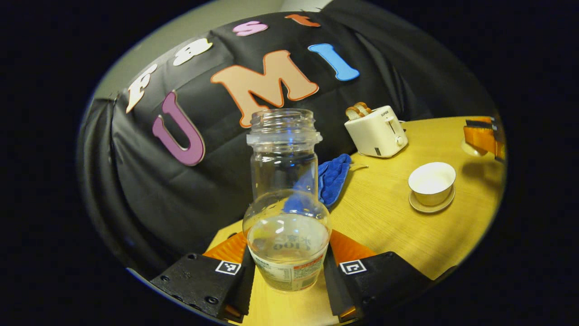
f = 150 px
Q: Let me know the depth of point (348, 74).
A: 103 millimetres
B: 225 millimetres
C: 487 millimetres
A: C
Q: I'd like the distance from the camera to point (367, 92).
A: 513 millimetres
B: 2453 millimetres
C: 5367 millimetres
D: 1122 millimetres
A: A
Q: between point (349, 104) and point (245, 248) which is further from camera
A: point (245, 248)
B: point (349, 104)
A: B
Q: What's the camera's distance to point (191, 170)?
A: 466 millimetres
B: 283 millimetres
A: A
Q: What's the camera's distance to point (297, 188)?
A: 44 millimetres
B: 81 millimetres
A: B
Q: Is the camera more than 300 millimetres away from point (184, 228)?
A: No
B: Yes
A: B
